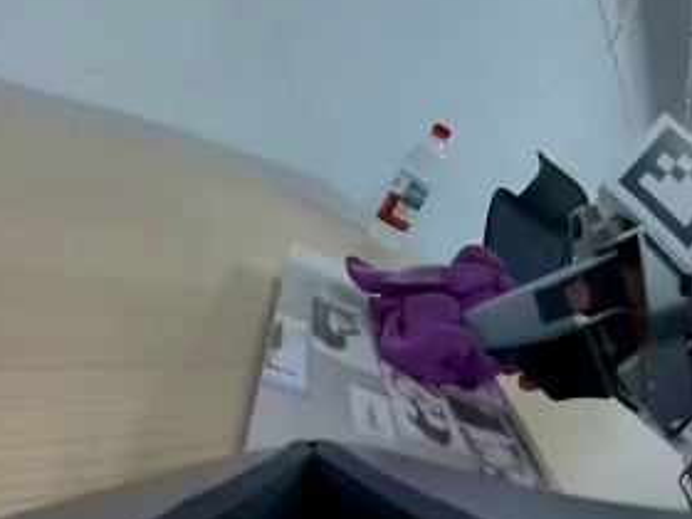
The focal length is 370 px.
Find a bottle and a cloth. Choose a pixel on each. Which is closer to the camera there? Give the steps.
Bottle: at (426, 161), depth ~ 62.1 cm
Cloth: at (418, 302), depth ~ 21.2 cm
Compare the depths: 21.2 < 62.1
Closer: cloth
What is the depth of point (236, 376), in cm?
19.7
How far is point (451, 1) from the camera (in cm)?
98.0
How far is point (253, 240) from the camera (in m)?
0.40
